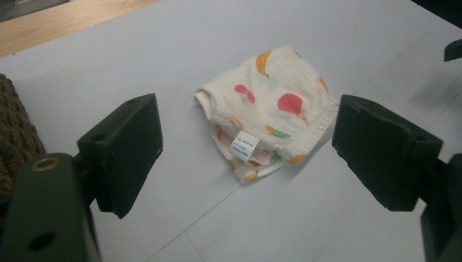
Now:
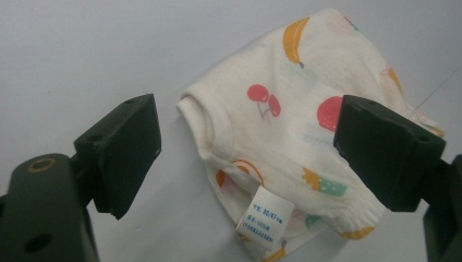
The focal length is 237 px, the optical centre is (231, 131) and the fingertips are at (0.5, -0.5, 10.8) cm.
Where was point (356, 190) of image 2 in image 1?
[296, 137]
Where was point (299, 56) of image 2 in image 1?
[265, 71]
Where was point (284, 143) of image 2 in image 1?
[257, 115]
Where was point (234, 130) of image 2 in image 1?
[227, 105]
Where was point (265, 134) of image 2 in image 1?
[245, 109]
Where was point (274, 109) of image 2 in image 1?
[250, 99]
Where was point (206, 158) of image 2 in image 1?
[211, 118]
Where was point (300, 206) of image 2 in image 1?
[263, 141]
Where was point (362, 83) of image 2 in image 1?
[303, 85]
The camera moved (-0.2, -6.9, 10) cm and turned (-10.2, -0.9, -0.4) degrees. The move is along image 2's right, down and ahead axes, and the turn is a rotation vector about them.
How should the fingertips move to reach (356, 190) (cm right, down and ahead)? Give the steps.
Same point in image 1: (296, 137)
Lens distortion: small
With the camera's turn undone = (296, 137) rotated by (10.2, 0.9, 0.4) degrees = (301, 95)
Shift in y = 95 - 190 = -95 px
Pixels from centre = 95 - 131 = -36 px
Depth = (focal length × move down - pixels from centre × move ahead) / shift = (237 × (-6.9) - (-36) × 10) / (-95) = (-1635.3 - (-360)) / (-95) = -1275.3 / (-95) = 13.4 cm
Right of the camera = (x - centre x) × depth / focal length = (356 - 231) × 13.4 / 237 = 7.1 cm
Down from the camera = (y - centre y) × depth / focal length = (190 - 131) × 13.4 / 237 = 3.3 cm
From the fingertips = (right, down, depth) - fingertips = (7.1, 3.3, 13.4) - (0.5, -0.5, 10.8) = (6.6, 3.8, 2.6) cm
Is that point where the fingertips would close? no
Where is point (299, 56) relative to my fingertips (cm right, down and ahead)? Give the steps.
Same point in image 1: (265, 71)
Lens distortion: small
With the camera's turn undone = (265, 71) rotated by (10.2, 0.9, 0.4) degrees = (272, 24)
Shift in y = 24 - 56 = -32 px
Pixels from centre = 24 - 131 = -107 px
Depth = (focal length × move down - pixels from centre × move ahead) / shift = (237 × (-6.9) - (-107) × 10) / (-32) = (-1635.3 - (-1070)) / (-32) = -565.3 / (-32) = 17.7 cm
Right of the camera = (x - centre x) × depth / focal length = (299 - 231) × 17.7 / 237 = 5.1 cm
Down from the camera = (y - centre y) × depth / focal length = (56 - 131) × 17.7 / 237 = -5.6 cm
From the fingertips = (right, down, depth) - fingertips = (5.1, -5.6, 17.7) - (0.5, -0.5, 10.8) = (4.6, -5.1, 6.9) cm
Is that point where the fingertips would close? no
